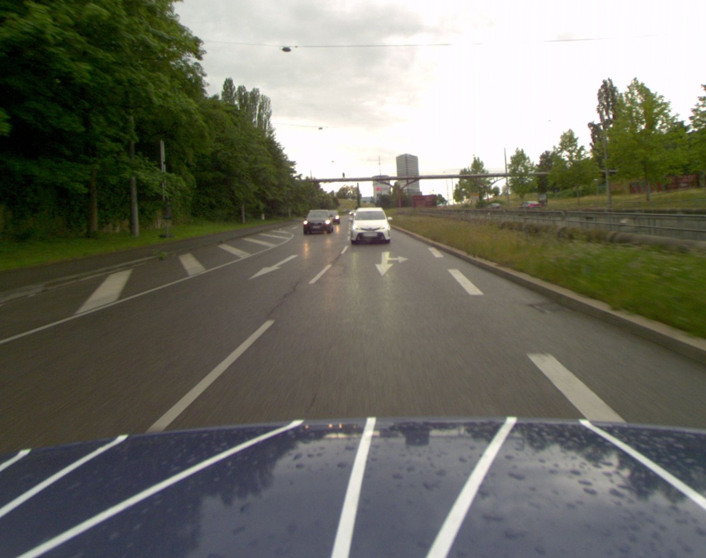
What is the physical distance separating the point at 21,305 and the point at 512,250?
10.7 meters

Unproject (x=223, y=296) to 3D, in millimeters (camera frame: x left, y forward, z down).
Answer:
(2597, 8684, 303)

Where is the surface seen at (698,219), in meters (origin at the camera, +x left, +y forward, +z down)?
(-17.19, 19.59, -2.95)

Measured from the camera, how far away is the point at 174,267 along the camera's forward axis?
13.4m

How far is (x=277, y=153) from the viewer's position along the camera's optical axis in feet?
175

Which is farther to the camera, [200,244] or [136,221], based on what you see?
[136,221]

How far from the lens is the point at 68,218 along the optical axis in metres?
21.0

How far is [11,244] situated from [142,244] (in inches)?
185

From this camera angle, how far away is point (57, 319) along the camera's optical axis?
24.2ft

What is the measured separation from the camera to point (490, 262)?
10400 mm

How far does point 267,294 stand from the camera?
8721mm

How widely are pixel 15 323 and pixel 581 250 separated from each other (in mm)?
10143

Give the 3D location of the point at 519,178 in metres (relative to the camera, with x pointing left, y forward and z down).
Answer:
(-31.61, 75.21, -18.96)

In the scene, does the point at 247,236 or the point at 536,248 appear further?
the point at 247,236

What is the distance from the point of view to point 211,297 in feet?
28.4

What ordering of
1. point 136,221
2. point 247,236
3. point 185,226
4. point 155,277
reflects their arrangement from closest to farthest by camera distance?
1. point 155,277
2. point 136,221
3. point 247,236
4. point 185,226

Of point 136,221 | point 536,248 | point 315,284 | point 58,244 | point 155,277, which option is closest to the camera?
point 315,284

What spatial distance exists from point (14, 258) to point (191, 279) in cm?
783

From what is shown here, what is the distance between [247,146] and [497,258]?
34.5 metres

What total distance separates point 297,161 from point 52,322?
6156 cm

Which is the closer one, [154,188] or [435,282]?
[435,282]

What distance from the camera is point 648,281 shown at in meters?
6.10

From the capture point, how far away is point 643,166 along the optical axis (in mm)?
44320
